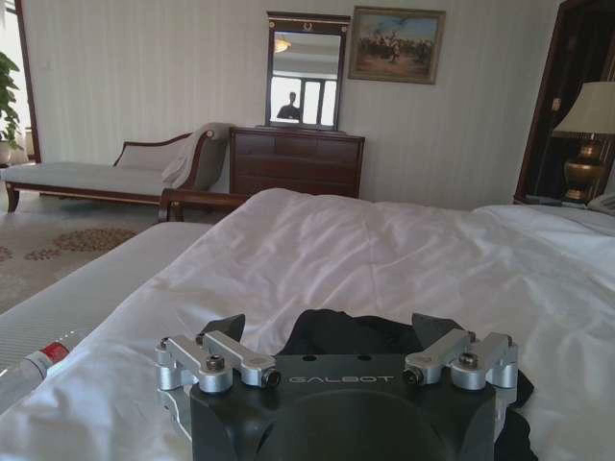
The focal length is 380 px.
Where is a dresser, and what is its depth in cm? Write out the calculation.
Location: (302, 160)
Edges: (230, 160), (361, 163)
Size in the image = sqrt((361 - 230)**2 + (163 - 160)**2) = 131 px
True size ~ 111.2 cm
Depth = focal length * true size / size in the image = 380 * 111.2 / 131 = 322.6 cm
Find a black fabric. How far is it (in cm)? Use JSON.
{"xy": [321, 331], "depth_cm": 56.8}
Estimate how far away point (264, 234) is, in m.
1.111
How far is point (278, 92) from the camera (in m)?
3.478
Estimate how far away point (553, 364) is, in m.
0.616
